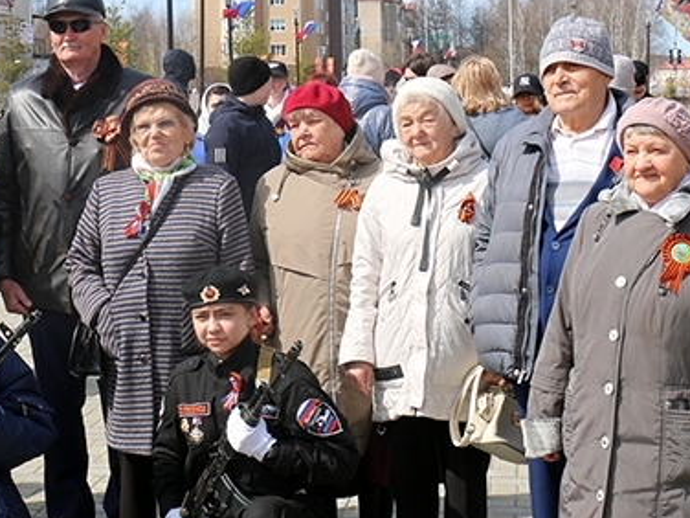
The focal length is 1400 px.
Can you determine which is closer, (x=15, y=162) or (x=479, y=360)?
(x=479, y=360)

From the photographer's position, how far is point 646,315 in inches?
158

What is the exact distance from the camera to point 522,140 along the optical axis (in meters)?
4.80

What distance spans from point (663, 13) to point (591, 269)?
874cm

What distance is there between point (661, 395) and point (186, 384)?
1.70 m

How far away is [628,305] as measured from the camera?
4074mm

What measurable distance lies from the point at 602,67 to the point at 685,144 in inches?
23.3

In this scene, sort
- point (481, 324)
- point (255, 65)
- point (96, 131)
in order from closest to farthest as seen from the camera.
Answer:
point (481, 324) → point (96, 131) → point (255, 65)

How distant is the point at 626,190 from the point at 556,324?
1.52 feet

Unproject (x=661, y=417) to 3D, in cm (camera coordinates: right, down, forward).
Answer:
(89, 45, 401)

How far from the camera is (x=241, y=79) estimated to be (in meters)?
8.88

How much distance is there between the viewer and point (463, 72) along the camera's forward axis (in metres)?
7.72

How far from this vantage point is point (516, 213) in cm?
471

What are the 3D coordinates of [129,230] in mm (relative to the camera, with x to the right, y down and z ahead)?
(-822, -109, 5290)

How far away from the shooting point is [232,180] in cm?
543

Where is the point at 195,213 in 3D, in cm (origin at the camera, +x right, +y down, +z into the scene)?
(-57, -17, 530)

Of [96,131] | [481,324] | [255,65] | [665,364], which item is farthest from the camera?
[255,65]

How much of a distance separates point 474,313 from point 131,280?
1.32 m

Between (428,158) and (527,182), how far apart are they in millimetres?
456

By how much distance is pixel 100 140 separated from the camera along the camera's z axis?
578 centimetres

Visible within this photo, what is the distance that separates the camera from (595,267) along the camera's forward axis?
4.21m

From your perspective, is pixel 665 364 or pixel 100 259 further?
pixel 100 259
